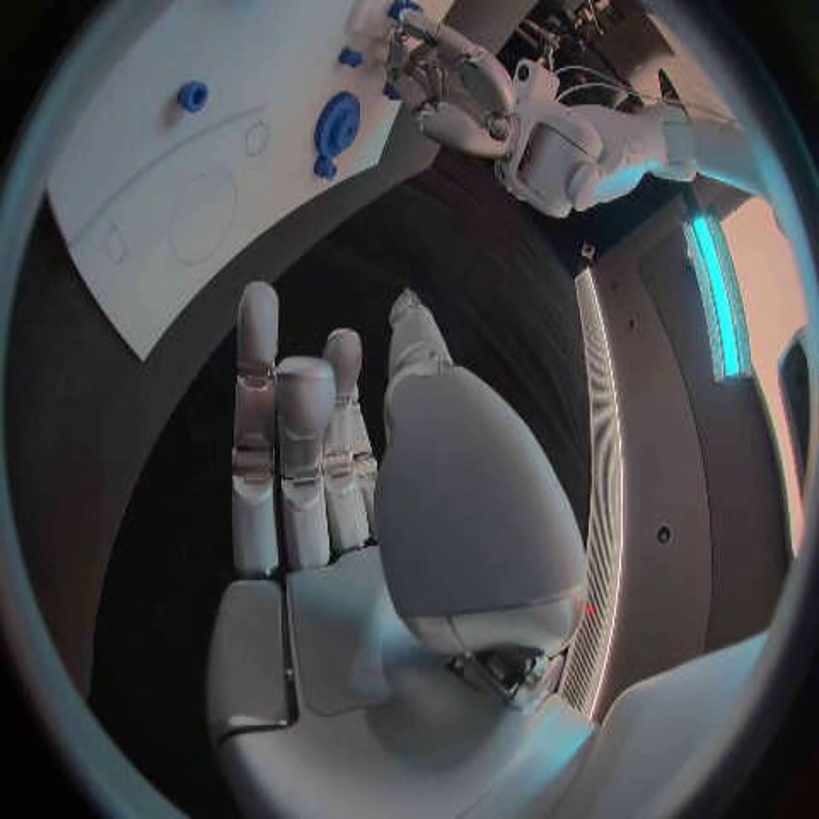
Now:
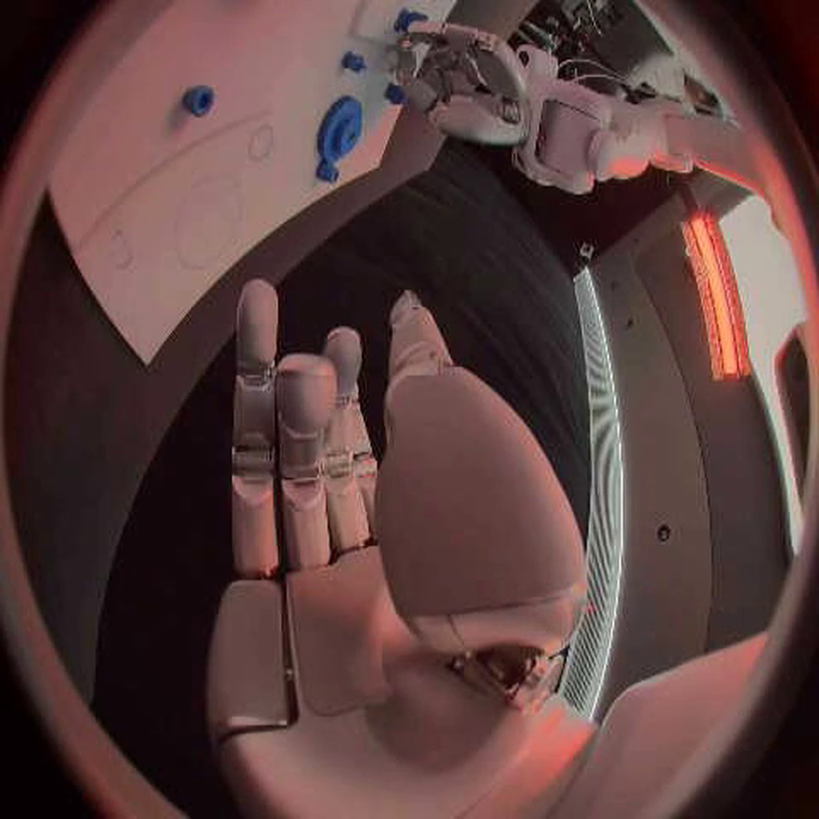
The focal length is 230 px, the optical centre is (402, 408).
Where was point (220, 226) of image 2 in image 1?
[217, 222]
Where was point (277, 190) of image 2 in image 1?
[274, 186]
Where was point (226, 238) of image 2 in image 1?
[222, 234]
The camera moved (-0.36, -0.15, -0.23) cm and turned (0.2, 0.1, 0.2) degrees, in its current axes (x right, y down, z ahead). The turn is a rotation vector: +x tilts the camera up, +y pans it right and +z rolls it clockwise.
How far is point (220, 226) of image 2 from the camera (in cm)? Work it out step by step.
In image 1: (217, 222)
Lens distortion: too large to triangulate
Estimated depth ~ 12.7 cm
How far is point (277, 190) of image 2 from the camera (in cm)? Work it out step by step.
In image 1: (274, 186)
Lens distortion: too large to triangulate
Estimated depth ~ 16.0 cm
